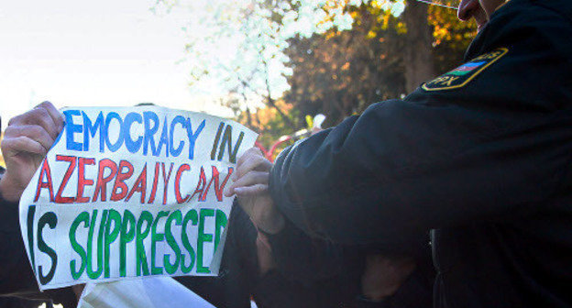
1. What is the longest measurement of the uniform shoulder patch?
1. 4.3 inches
2. 10.6 inches
3. 6.7 inches
4. 16.7 inches
1. 4.3 inches
2. Give me a length estimate for the green letter at (45, 247).
1. 7.5 inches
2. 13.9 inches
3. 4.1 inches
4. 25.6 inches
3. 4.1 inches
3. From end to end, how long is the red letter at (65, 178)?
1. 0.8 inches
2. 1.5 inches
3. 5.4 inches
4. 2.8 inches
4. 2.8 inches
4. How far is the green letter at (45, 247) from the blue letter at (149, 130)?
1. 36.9 inches
2. 4.9 inches
3. 18.8 inches
4. 9.6 inches
4. 9.6 inches
5. Check the length of the blue letter at (149, 130).
1. 1.8 inches
2. 0.7 inches
3. 2.8 inches
4. 1.1 inches
3. 2.8 inches
